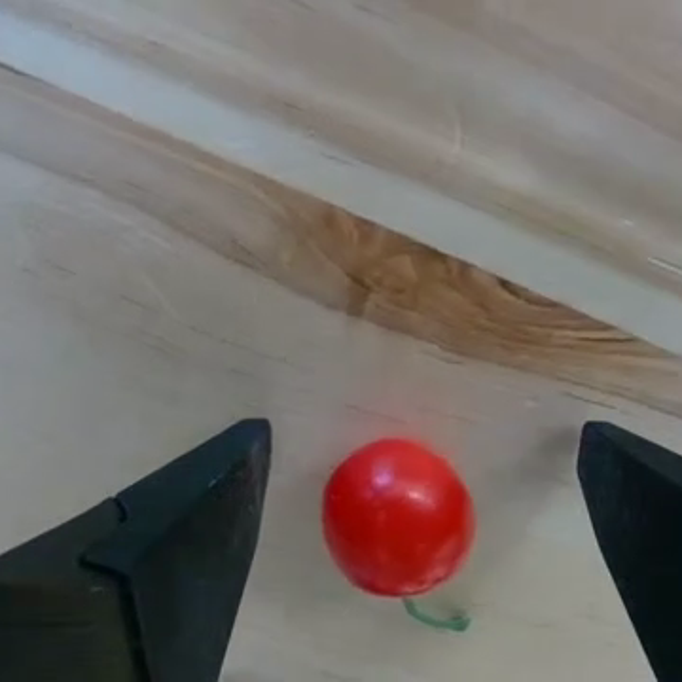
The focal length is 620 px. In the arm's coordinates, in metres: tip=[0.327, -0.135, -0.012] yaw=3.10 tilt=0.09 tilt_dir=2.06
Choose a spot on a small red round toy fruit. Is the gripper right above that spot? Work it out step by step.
Small red round toy fruit: pixel (396, 516)
Spot straight below the gripper: (436, 453)
Error right in the image ≈ -0.008 m
Error up in the image ≈ -0.004 m
Image right, in the arm's axes = (cos(yaw), sin(yaw)) = (cos(3.10), sin(3.10)) = (-0.999, 0.042)
Image up, in the arm's axes = (-sin(yaw), cos(yaw)) = (-0.042, -0.999)
Move = error right × image right + error up × image up = -0.008 × (-0.999, 0.042) + (-0.004) × (-0.042, -0.999) = (0.008, 0.004) m
Target = tip + move = (0.327, -0.135) + (0.008, 0.004) = (0.335, -0.131) m
Distance to move = √(0.008² + 0.004²) = 0.009 m
Lined up (within 0.02 m)? 0.009 < 0.02, so yes
